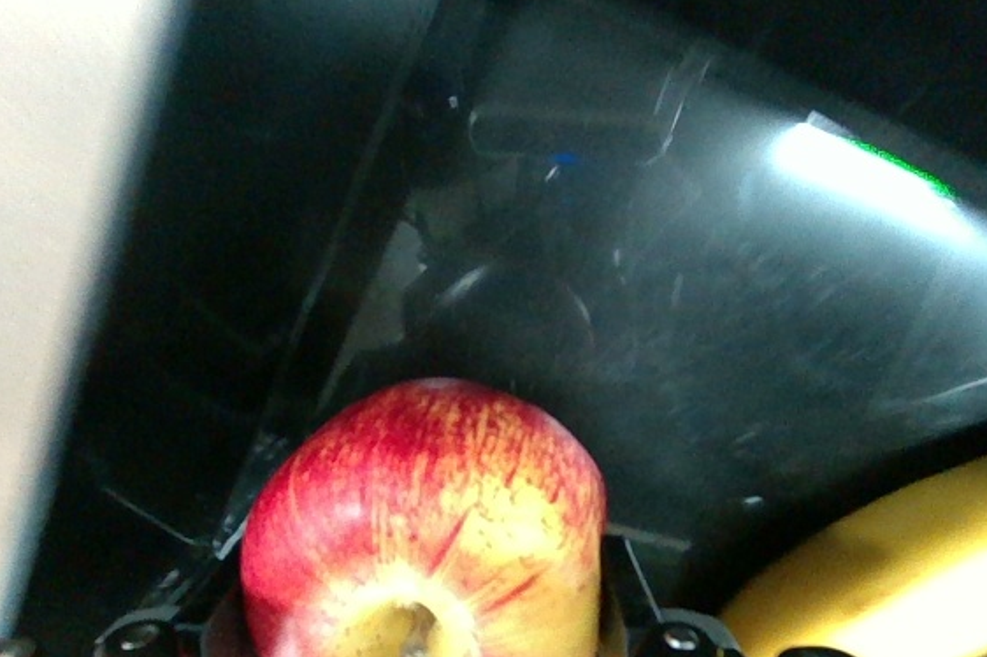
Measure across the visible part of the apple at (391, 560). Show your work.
True size: about 6.8 cm
Edges: (241, 560), (597, 560)
Size in the image = 597 - 241 = 356 px
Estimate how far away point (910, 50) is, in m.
0.13
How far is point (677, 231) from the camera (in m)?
0.19
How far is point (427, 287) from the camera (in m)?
0.20
